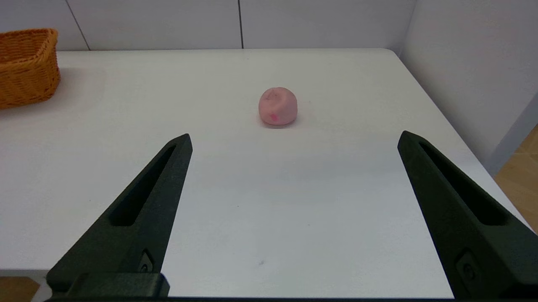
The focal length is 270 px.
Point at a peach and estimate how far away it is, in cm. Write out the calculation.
Location: (277, 106)
Endpoints: (258, 106), (297, 106)
Apparent span = 297 − 258 = 39 px
True span ≈ 5.9 cm
Depth = focal length × true span ÷ apparent span = 270 × 5.9 ÷ 39 = 40.8 cm
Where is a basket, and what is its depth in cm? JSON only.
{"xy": [25, 66], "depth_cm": 46.3}
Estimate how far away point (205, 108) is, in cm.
47.1
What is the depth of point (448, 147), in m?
0.368
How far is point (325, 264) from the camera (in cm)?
24.9
